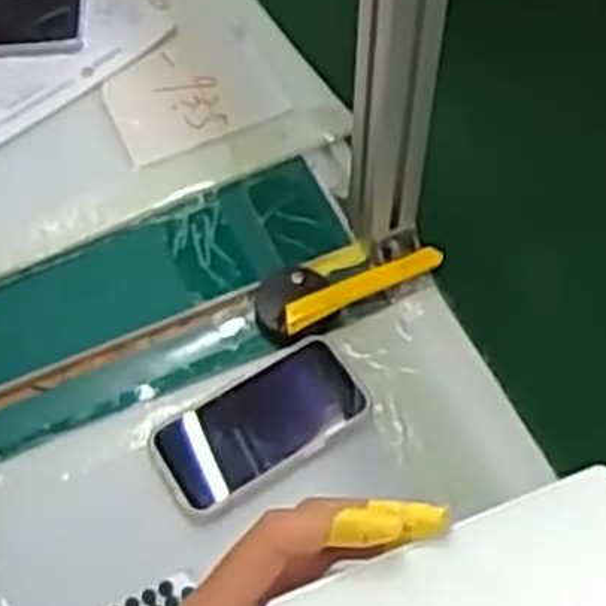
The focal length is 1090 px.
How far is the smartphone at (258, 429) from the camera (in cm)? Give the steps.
Edge pixels: (167, 482), (352, 376)
True size across the line of sight ≈ 15.3 cm
Size in pixels = √((352 - 167)² + (482 - 376)²) = 213 px
Distance = focal length × true size / size in pixels = 1090 × 15.3 / 213 = 78.3 cm
